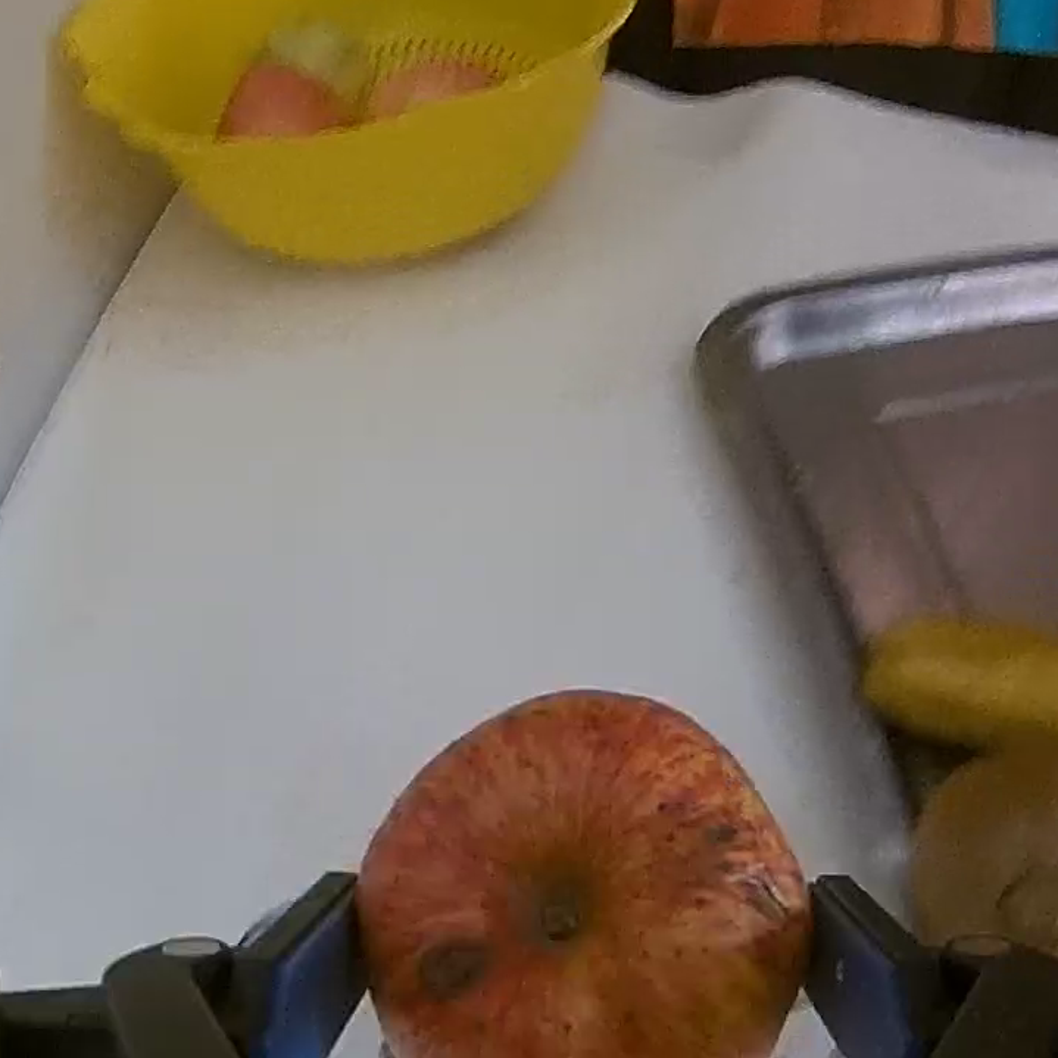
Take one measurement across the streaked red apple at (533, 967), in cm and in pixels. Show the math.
Physical size ≈ 5.5 cm
Opposite edges: (390, 1046), (780, 833)
Apparent size = √((780 − 390)² + (1046 − 833)²) = 444 px
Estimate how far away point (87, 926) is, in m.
0.244
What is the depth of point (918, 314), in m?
0.347
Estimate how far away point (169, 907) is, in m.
0.247
